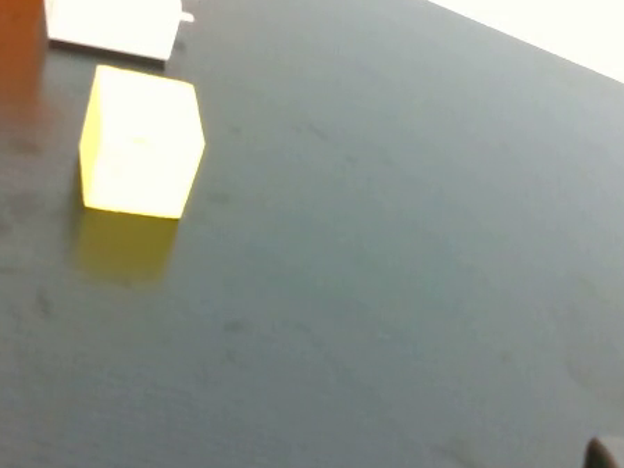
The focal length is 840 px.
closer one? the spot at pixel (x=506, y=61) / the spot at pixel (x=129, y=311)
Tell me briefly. Going with the spot at pixel (x=129, y=311).
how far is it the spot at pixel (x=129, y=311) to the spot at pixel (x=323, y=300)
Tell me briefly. Around 7.5 centimeters.
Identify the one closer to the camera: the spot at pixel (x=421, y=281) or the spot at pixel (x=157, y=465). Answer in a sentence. It looks like the spot at pixel (x=157, y=465) is nearer.
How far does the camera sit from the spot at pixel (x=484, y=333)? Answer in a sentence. The spot at pixel (x=484, y=333) sits about 33.4 centimeters away.
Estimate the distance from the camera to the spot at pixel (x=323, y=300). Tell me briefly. About 31.4 centimeters from the camera.
